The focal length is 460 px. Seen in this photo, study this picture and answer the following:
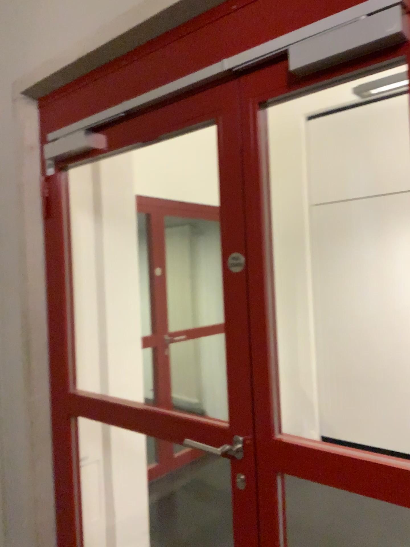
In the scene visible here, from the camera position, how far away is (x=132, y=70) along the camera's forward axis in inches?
64.4

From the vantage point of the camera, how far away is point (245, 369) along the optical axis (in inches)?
53.3

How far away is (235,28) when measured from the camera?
4.40 ft

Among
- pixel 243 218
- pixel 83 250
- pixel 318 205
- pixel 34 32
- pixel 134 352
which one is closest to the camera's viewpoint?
pixel 243 218

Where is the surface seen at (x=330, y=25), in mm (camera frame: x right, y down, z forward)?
(310, -590, 1121)

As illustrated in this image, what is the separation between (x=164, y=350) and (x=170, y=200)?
1.13 metres

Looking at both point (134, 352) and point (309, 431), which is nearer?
point (134, 352)

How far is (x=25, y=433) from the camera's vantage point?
6.70 feet

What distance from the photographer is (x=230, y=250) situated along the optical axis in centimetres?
137

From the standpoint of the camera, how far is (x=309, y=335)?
13.7 feet

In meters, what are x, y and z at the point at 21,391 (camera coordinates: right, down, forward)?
(-0.83, 0.56, 2.09)

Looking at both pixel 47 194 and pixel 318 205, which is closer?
pixel 47 194

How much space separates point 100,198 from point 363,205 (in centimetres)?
232

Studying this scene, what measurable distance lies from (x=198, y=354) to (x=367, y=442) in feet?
5.77

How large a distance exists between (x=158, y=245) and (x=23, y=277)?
1.13 m

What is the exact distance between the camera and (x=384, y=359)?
3.72 meters

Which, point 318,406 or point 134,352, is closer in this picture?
point 134,352

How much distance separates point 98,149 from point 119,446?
5.24ft

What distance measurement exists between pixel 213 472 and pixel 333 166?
269cm

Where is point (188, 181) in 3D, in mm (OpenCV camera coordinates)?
(-143, -759, 4062)

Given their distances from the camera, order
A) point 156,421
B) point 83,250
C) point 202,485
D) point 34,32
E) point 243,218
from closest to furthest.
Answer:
point 243,218, point 156,421, point 34,32, point 83,250, point 202,485

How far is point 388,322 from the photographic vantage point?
369 cm

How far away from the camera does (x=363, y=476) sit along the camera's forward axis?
1126mm
